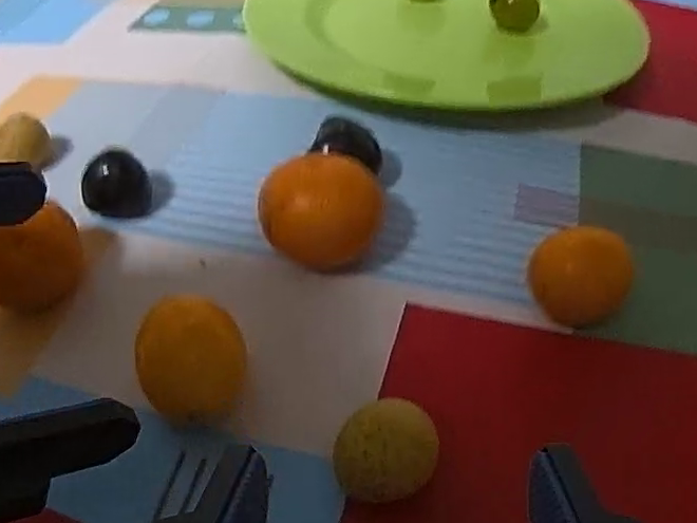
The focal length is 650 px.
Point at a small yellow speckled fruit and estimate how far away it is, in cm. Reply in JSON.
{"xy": [384, 446], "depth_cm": 15.2}
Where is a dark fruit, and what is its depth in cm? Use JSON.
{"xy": [114, 180], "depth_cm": 21.8}
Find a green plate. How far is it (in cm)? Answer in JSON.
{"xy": [332, 17], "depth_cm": 33.4}
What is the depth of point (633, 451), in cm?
17.5
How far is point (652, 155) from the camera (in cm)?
26.9
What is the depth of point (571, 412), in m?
0.183
